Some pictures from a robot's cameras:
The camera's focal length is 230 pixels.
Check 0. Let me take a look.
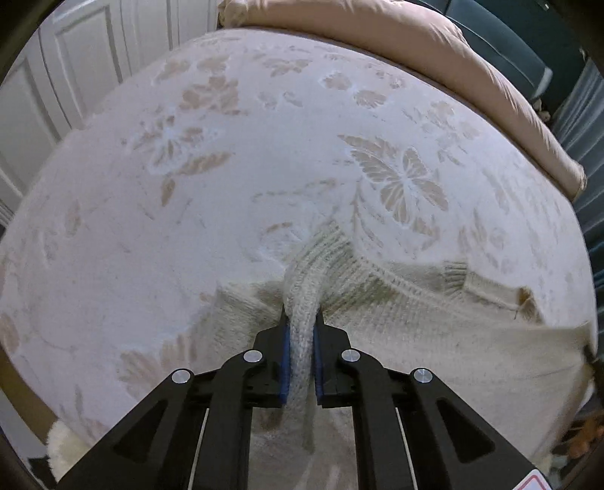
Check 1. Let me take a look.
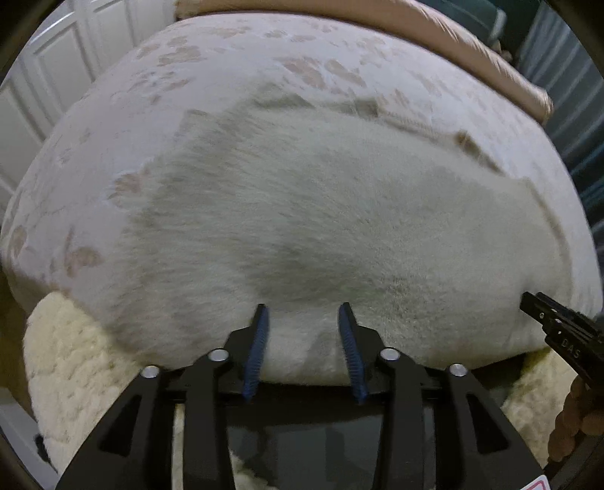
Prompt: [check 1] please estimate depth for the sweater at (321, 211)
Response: 0.176 m.

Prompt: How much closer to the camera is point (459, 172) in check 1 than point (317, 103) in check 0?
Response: 0.049 m.

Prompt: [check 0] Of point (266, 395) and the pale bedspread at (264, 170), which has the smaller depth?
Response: Point (266, 395).

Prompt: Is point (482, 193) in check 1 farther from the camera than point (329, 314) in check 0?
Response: Yes.

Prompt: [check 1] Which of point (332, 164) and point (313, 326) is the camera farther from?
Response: Point (332, 164).

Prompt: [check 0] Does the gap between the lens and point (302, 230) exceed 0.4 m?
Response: No.

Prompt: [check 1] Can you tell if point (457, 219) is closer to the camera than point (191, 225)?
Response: No.

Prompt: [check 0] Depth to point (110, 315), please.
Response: 0.123 m.

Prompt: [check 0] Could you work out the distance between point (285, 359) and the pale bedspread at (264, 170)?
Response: 0.165 m.

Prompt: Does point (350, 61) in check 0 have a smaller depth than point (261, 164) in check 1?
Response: No.

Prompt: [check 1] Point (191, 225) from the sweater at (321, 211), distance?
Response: 0.099 m.

